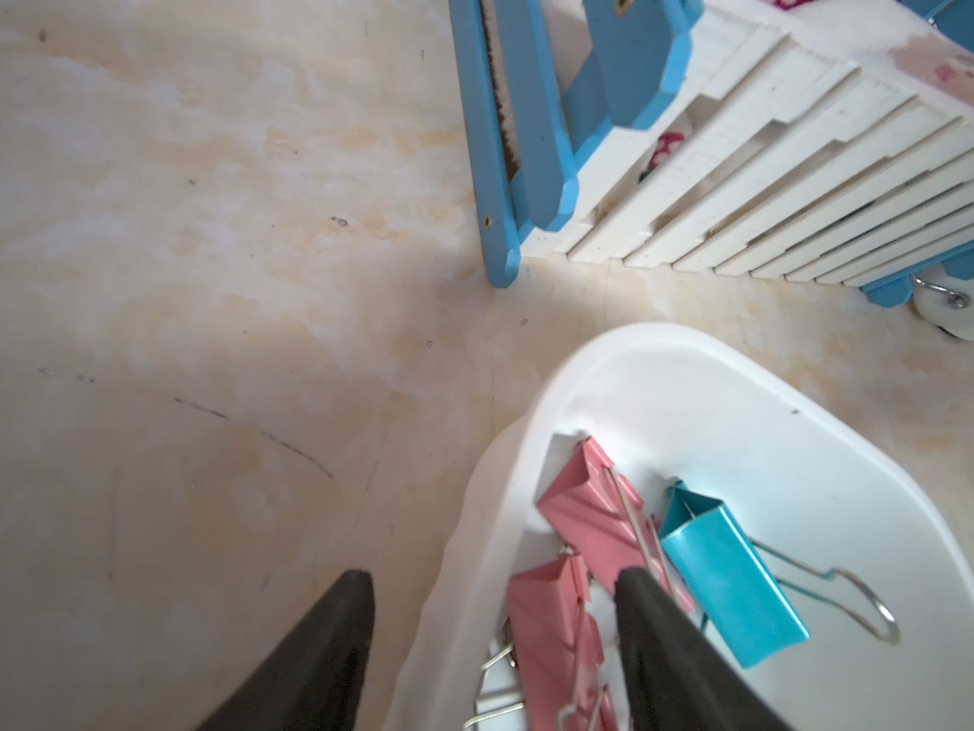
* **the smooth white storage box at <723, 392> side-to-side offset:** right: 3 in
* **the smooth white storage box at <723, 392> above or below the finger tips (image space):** above
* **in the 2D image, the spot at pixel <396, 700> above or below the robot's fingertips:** below
